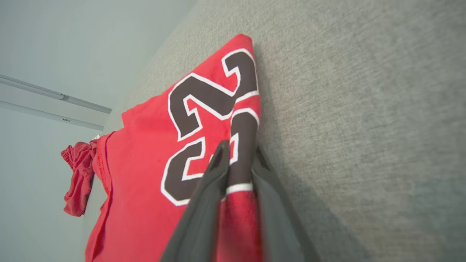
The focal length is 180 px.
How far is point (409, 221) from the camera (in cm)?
6.3
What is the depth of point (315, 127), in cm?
9.3
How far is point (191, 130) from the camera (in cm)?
12.4
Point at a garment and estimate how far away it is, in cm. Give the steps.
Position in the image: (78, 155)
Edges: (71, 215), (79, 141)
Size in the image = √((79 - 71)² + (215 - 141)²) = 74 px
Actual size ≈ 19.6 cm
Depth = focal length · actual size / size in the image = 180 · 19.6 / 74 = 47.7 cm
